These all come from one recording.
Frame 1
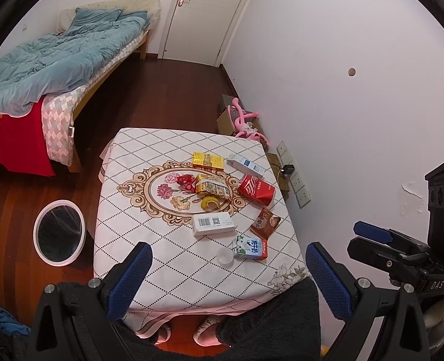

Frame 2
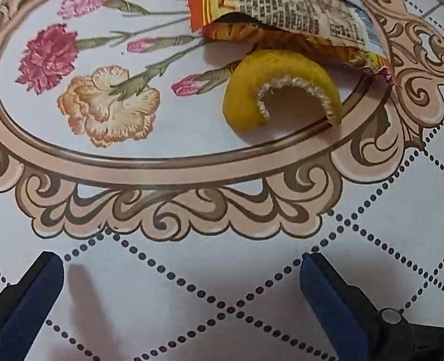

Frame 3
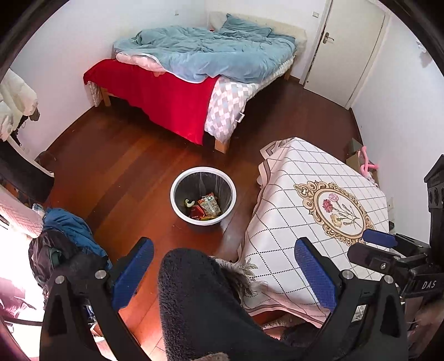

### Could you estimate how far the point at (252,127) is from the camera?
Close to 49.1 in.

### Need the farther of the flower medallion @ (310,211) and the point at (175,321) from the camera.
The flower medallion @ (310,211), it's more distant.

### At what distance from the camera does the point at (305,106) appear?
It's about 64.0 in away.

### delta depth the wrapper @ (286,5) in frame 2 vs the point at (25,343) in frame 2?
by 2.1 in

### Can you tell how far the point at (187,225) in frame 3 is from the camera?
Maybe 32.1 in.

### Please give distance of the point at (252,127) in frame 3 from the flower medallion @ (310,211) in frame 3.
They're about 38.1 in apart.

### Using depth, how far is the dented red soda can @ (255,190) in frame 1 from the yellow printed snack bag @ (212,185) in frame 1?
The distance is about 5.2 in.

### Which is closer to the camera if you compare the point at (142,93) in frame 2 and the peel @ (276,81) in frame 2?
Going with the peel @ (276,81) in frame 2.

